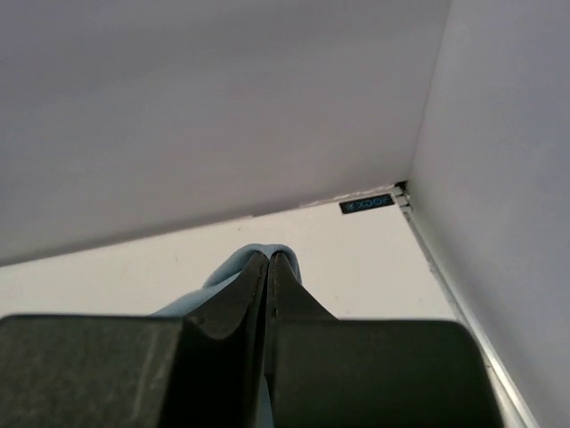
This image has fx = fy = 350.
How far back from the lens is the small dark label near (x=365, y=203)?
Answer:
around 71.3 centimetres
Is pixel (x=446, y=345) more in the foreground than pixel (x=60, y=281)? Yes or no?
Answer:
yes
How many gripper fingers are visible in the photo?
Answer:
Two gripper fingers.
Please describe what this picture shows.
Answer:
Two black gripper fingers are positioned over a white surface bordered by plain grey walls, with a pale blue, soft-looking item at the fingertips and a small dark rectangular marking near the far corner.
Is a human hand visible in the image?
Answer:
No, there is none.
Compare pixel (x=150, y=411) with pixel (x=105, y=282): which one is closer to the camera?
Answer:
pixel (x=150, y=411)
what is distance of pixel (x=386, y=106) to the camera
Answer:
around 60.1 centimetres
